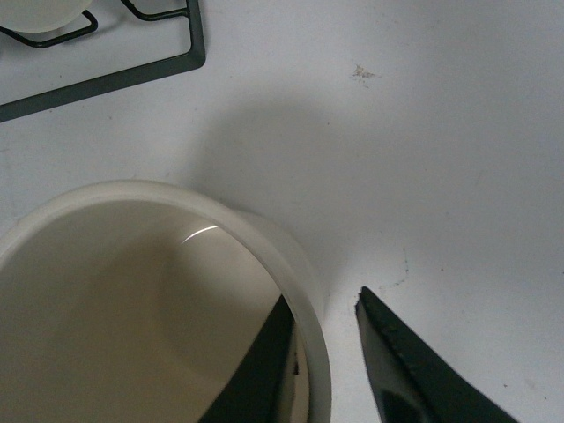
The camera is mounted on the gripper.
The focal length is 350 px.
- Of the surface at (339, 195) and the surface at (378, 313), which has the smaller depth?
- The surface at (378, 313).
- How far is the surface at (181, 307) from me, looking through this camera?
- 16.5 cm.
- i need the depth for the surface at (423, 242)
- 15.6 cm.
